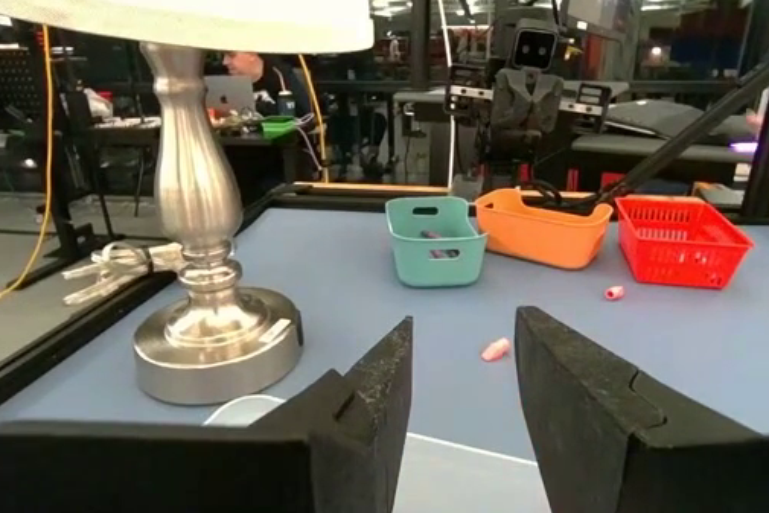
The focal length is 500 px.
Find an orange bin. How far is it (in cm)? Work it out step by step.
Location: (538, 235)
Edge pixels: (477, 218), (602, 239)
Size in the image = sqrt((602 - 477)**2 + (239 - 218)**2) = 127 px
Real size ~ 14.5 cm
Distance from the camera = focal length * real size / size in the image = 500 * 14.5 / 127 = 57.1 cm
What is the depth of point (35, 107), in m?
1.971
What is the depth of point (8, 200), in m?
3.471
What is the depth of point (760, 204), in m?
0.677
